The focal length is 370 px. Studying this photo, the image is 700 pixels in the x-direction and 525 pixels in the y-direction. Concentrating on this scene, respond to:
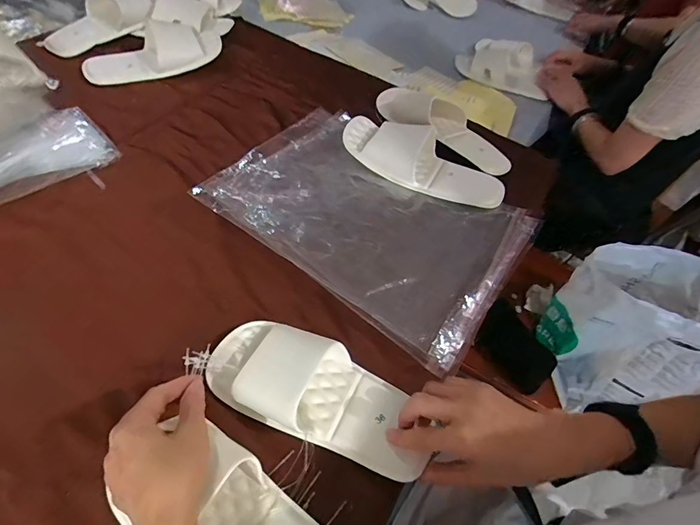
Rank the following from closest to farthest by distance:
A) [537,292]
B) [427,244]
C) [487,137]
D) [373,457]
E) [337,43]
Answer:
[373,457], [427,244], [487,137], [537,292], [337,43]

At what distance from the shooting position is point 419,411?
1.085ft

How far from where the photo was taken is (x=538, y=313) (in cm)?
84.1

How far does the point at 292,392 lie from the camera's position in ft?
1.146

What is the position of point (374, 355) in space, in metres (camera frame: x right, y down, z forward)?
(0.028, 0.105, 0.422)

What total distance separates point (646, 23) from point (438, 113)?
37.57 inches

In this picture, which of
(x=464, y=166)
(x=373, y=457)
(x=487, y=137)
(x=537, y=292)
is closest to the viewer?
(x=373, y=457)

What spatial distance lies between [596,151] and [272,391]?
0.822 metres

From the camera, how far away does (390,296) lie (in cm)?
44.8

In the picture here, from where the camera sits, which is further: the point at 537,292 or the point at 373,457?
the point at 537,292

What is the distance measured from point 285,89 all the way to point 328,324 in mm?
504

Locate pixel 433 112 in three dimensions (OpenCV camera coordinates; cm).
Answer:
(15.5, -27.7, 68.8)

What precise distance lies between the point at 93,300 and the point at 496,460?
0.455m

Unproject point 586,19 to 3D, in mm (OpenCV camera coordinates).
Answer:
(768, -790, 1215)

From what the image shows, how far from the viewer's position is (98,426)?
0.357 m

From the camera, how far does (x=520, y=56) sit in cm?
106.9

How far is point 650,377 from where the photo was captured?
66.4 centimetres

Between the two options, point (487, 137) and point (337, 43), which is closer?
point (487, 137)

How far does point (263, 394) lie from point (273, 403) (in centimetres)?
1.3

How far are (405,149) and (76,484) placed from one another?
56.2cm

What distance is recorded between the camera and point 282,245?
483 millimetres

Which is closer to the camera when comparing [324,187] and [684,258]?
[324,187]

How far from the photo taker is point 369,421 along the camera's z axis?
37.0 cm
